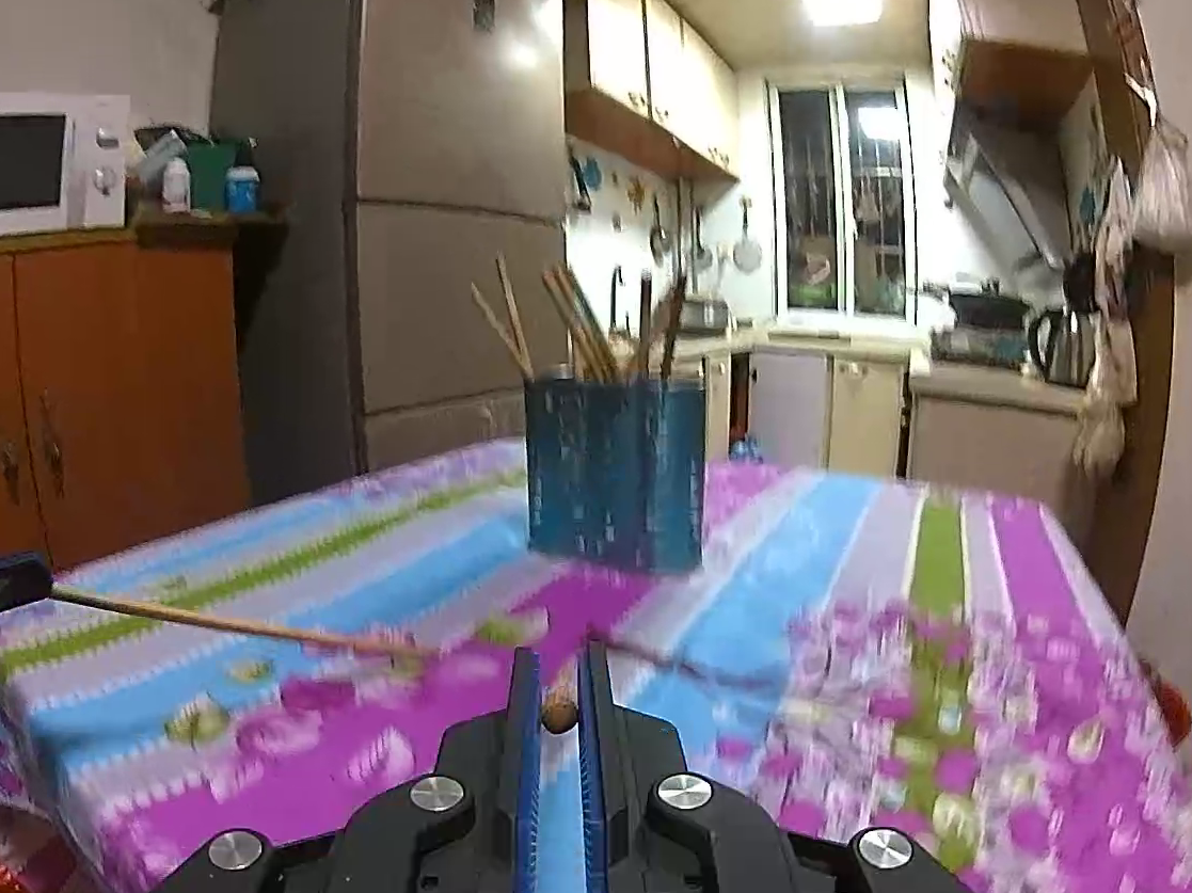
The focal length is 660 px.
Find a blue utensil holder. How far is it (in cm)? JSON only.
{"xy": [613, 455], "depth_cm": 46.3}
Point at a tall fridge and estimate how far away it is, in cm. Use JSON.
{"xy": [394, 75], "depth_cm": 90.6}
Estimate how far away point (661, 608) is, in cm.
41.1
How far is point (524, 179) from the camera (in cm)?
120.8
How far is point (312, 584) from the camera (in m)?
0.46
